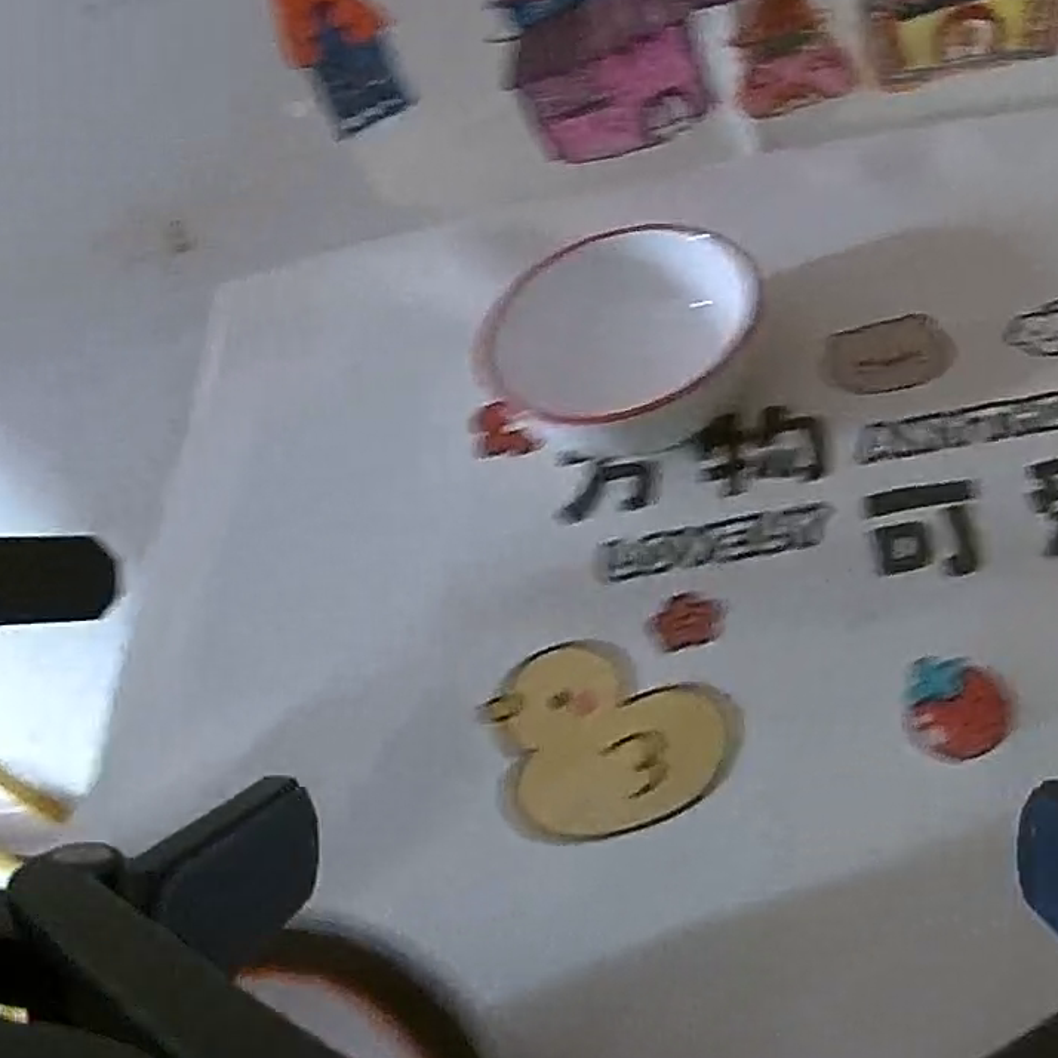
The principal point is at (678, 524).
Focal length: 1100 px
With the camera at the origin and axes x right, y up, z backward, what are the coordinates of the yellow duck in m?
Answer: [-0.016, -0.064, -0.288]
